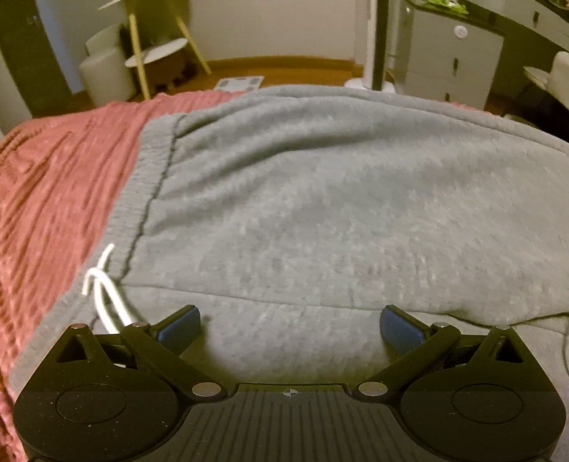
**Does the photo show a pink ribbed blanket? Format: JSON**
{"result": true}

**Does the photo show a white drawstring? Format: JSON**
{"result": true}

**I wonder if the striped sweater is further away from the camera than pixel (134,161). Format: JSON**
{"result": null}

